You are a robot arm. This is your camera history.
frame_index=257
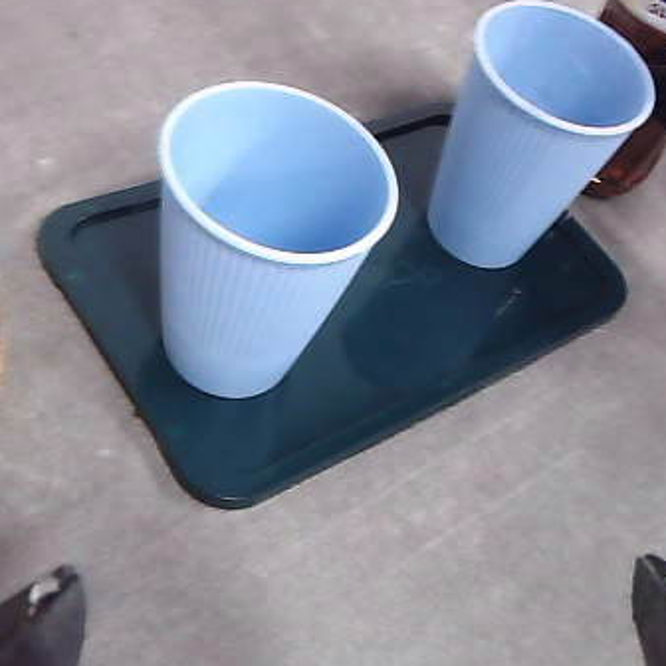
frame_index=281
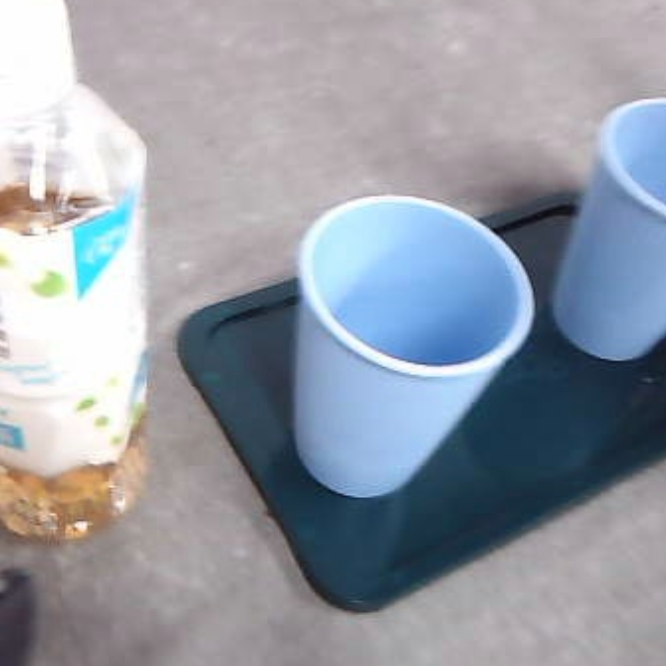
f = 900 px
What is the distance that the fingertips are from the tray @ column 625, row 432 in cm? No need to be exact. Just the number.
34
